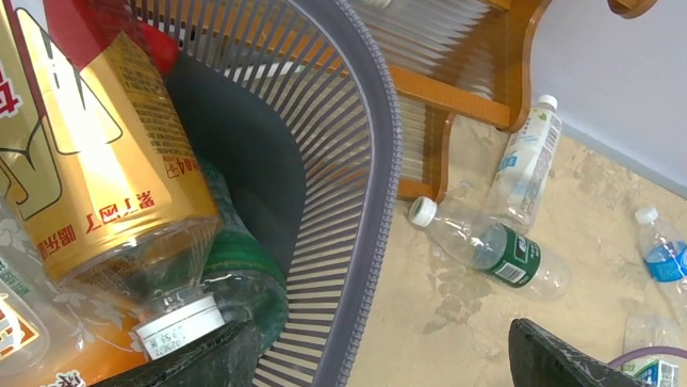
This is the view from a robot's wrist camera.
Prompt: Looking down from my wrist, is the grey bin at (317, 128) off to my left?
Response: yes

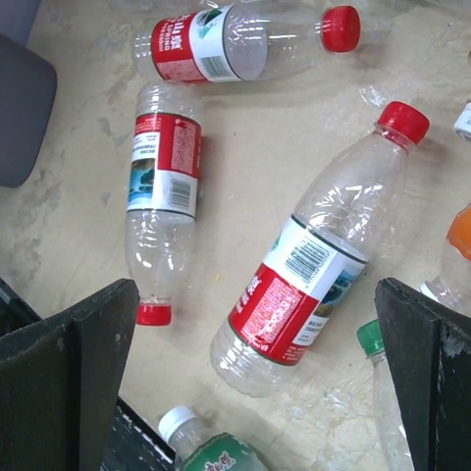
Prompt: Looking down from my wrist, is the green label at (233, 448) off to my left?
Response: yes

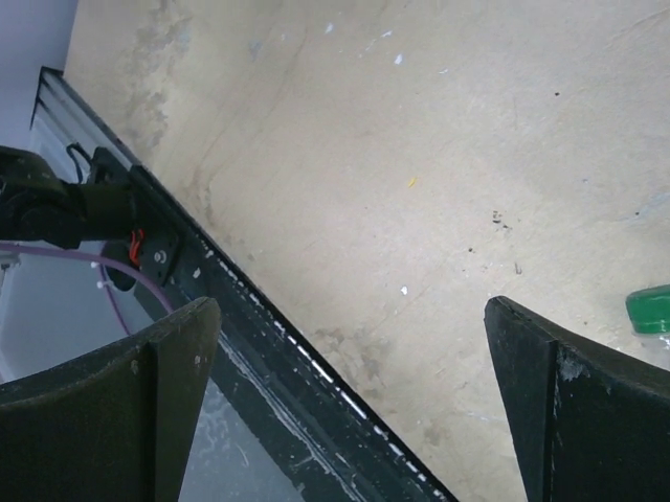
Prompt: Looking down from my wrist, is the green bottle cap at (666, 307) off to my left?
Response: no

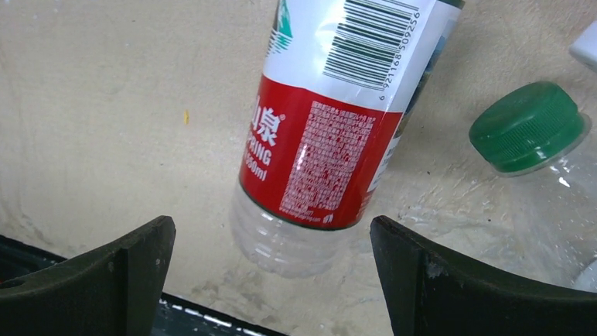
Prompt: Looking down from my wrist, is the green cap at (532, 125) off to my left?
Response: no

